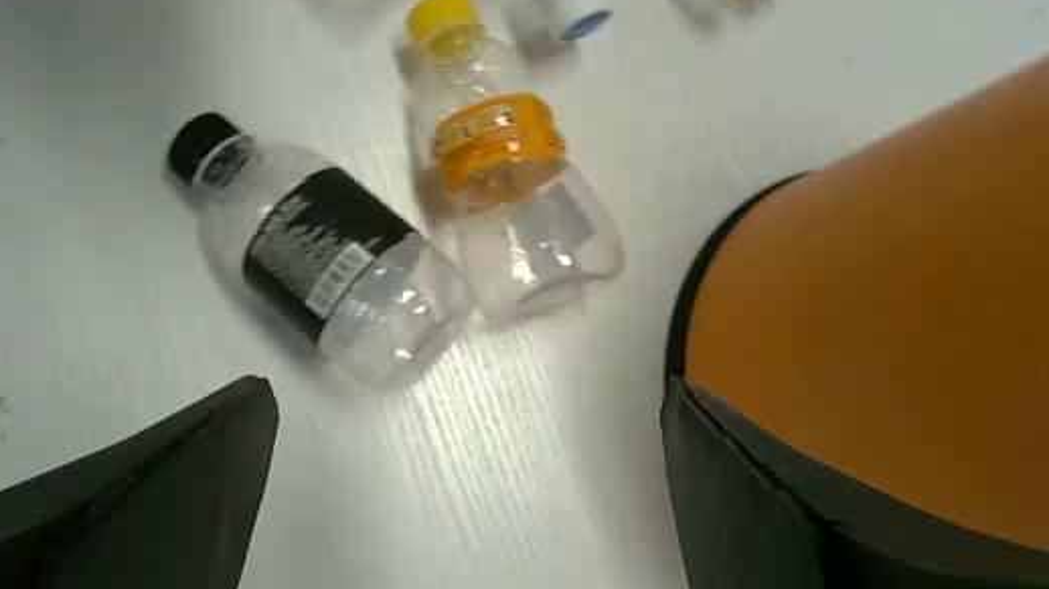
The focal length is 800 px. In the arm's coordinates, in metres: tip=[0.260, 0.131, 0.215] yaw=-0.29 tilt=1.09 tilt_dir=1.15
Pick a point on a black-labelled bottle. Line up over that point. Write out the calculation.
Black-labelled bottle: at (318, 260)
Where the gripper would land: (371, 433)
Error right in the image ≈ -0.027 m
Error up in the image ≈ 0.060 m
Image right, in the arm's axes = (cos(yaw), sin(yaw)) = (cos(-0.29), sin(-0.29)) = (0.958, -0.286)
Image up, in the arm's axes = (-sin(yaw), cos(yaw)) = (0.286, 0.958)
Move = error right × image right + error up × image up = -0.027 × (0.958, -0.286) + 0.060 × (0.286, 0.958) = (-0.009, 0.065) m
Goal = tip + move = (0.260, 0.131) + (-0.009, 0.065) = (0.251, 0.196) m
Length of the move = √((-0.009)² + 0.065²) = 0.066 m
Lined up already (within 0.02 m)? 0.066 ≥ 0.02, so no
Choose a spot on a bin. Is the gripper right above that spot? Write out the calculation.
Bin: at (956, 330)
Where the gripper would land: (371, 433)
Error right in the image ≈ 0.141 m
Error up in the image ≈ 0.024 m
Image right, in the arm's axes = (cos(yaw), sin(yaw)) = (cos(-0.29), sin(-0.29)) = (0.958, -0.286)
Image up, in the arm's axes = (-sin(yaw), cos(yaw)) = (0.286, 0.958)
Move = error right × image right + error up × image up = 0.141 × (0.958, -0.286) + 0.024 × (0.286, 0.958) = (0.142, -0.017) m
Goal = tip + move = (0.260, 0.131) + (0.142, -0.017) = (0.402, 0.114) m
Length of the move = √(0.142² + (-0.017)²) = 0.143 m
Lined up (within 0.02 m)? 0.143 ≥ 0.02, so no
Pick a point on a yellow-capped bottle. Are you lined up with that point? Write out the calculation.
Yellow-capped bottle: at (505, 169)
Where the gripper would land: (371, 433)
Error right in the image ≈ 0.046 m
Error up in the image ≈ 0.105 m
Image right, in the arm's axes = (cos(yaw), sin(yaw)) = (cos(-0.29), sin(-0.29)) = (0.958, -0.286)
Image up, in the arm's axes = (-sin(yaw), cos(yaw)) = (0.286, 0.958)
Move = error right × image right + error up × image up = 0.046 × (0.958, -0.286) + 0.105 × (0.286, 0.958) = (0.074, 0.087) m
Goal = tip + move = (0.260, 0.131) + (0.074, 0.087) = (0.334, 0.218) m
Length of the move = √(0.074² + 0.087²) = 0.114 m
Lined up (within 0.02 m)? 0.114 ≥ 0.02, so no
